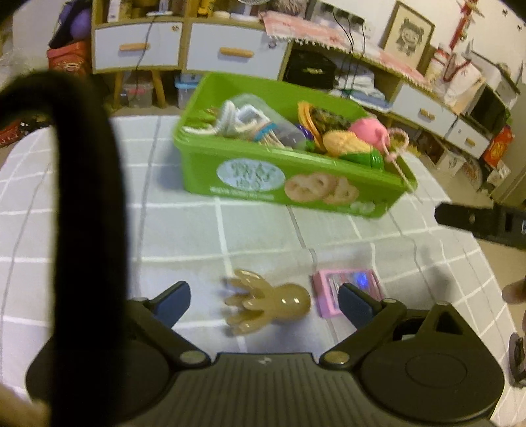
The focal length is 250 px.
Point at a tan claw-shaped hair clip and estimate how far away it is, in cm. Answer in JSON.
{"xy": [268, 302], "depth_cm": 15.5}
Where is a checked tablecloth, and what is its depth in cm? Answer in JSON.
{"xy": [175, 233], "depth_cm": 20.0}
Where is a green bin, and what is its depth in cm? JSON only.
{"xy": [296, 183], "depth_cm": 22.4}
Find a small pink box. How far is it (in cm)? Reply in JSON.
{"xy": [332, 284], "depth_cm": 18.6}
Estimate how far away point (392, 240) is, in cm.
25.3
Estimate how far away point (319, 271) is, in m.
0.192
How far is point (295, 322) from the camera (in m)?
0.174
